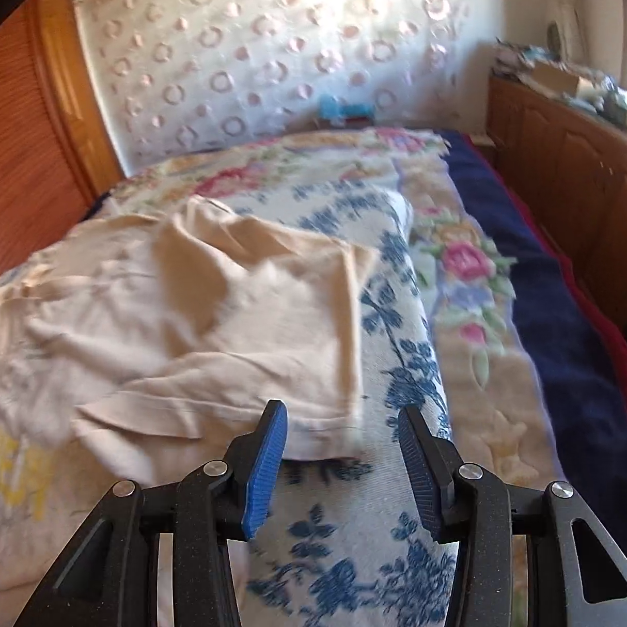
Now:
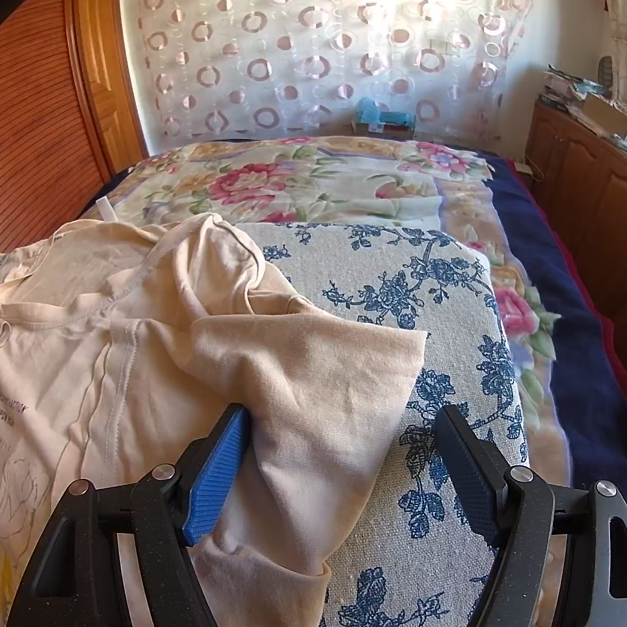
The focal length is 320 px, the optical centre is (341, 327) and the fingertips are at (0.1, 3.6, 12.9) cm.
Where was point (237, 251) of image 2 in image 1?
[216, 213]
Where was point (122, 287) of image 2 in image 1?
[136, 251]
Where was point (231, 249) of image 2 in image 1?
[212, 212]
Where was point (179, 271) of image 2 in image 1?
[178, 230]
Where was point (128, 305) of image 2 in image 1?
[143, 260]
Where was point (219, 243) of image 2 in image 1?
[204, 210]
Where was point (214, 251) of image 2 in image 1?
[202, 215]
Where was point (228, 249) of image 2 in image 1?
[212, 213]
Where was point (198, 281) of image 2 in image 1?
[194, 233]
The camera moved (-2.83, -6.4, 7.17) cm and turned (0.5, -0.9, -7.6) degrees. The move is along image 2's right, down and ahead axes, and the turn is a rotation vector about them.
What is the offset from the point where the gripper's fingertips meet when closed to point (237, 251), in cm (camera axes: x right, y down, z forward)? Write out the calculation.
Match in image 1: (216, 213)
Lens distortion: too large to triangulate
Estimated depth ≈ 16.9 cm
Right of the camera ≈ -5.8 cm
Down from the camera ≈ -4.3 cm
Offset = (right, down, depth) - fingertips = (-5.8, -4.3, 16.9) - (0.1, 3.6, 12.9) = (-5.9, -7.9, 4.0) cm
Between the fingers? no
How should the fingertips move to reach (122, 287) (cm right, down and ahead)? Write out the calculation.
Match in image 1: (136, 251)
Lens distortion: too large to triangulate
Estimated depth ≈ 17.2 cm
Right of the camera ≈ -14.4 cm
Down from the camera ≈ -2.6 cm
Offset = (right, down, depth) - fingertips = (-14.4, -2.6, 17.2) - (0.1, 3.6, 12.9) = (-14.5, -6.2, 4.3) cm
Between the fingers? no
